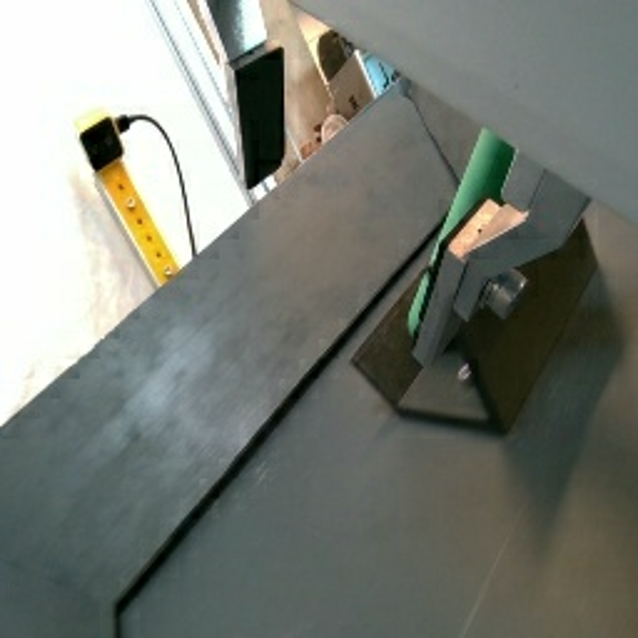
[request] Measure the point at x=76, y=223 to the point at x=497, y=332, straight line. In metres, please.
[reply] 0.523 m.
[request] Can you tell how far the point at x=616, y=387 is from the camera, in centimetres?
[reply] 17.1 cm.
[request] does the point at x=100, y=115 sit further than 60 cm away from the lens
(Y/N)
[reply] N.
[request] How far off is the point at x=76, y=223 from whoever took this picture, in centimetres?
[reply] 51.1 cm.
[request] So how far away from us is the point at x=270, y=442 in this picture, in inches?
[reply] 14.3 in.
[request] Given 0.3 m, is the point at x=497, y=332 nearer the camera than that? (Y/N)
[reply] Y.
